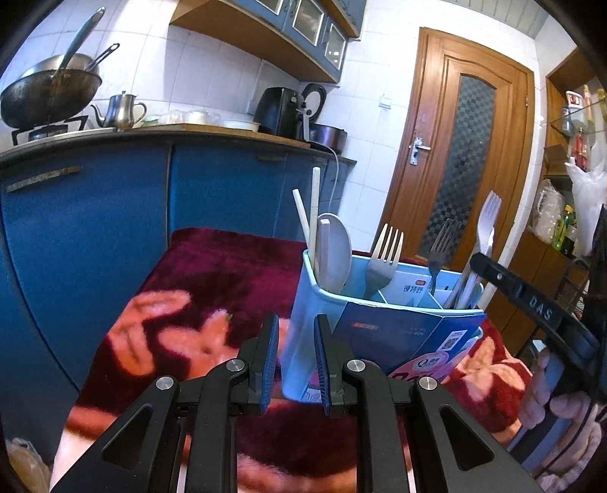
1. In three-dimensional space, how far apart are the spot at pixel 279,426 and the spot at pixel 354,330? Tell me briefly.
Approximately 99 millimetres.
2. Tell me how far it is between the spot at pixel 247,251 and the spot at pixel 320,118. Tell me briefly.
1414 millimetres
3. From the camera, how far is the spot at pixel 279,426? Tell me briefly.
Depth: 145 millimetres.
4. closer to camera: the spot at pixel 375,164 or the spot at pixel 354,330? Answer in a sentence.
The closer one is the spot at pixel 354,330.
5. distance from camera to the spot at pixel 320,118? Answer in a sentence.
It's 1401 millimetres away.
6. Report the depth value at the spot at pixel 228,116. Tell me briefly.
Roughly 1021 millimetres from the viewpoint.
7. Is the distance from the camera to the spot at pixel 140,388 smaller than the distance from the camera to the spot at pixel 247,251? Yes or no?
yes
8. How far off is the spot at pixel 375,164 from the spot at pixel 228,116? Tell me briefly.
Looks like 928 millimetres.
